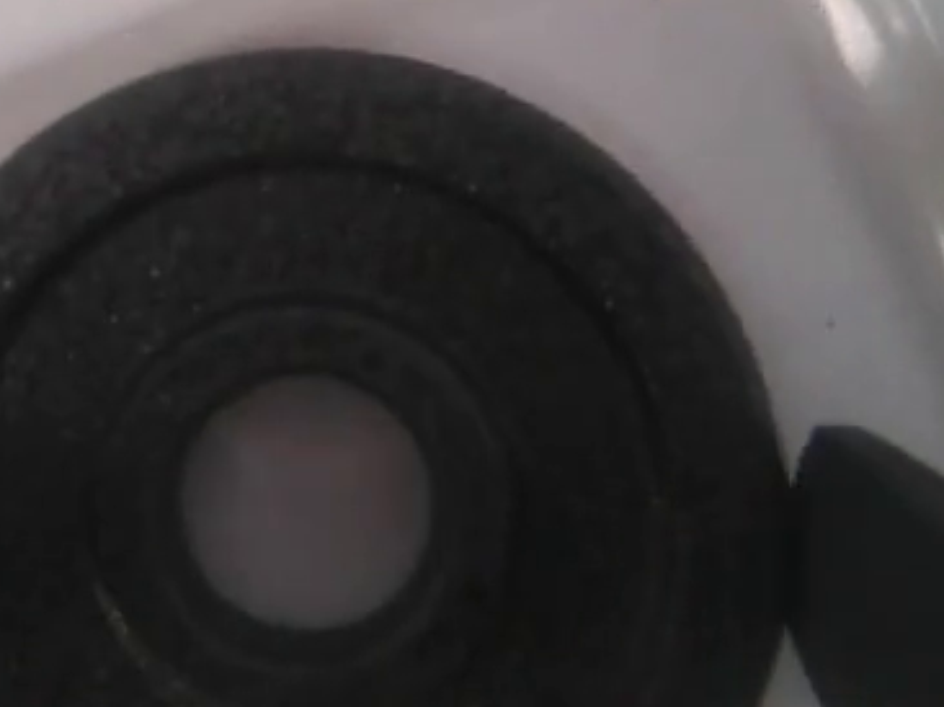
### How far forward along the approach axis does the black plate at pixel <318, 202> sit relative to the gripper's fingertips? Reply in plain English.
Something like 0.014 m.

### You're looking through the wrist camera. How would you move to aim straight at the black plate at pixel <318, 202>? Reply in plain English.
Jog 0.001 m to the right and 0.027 m up.

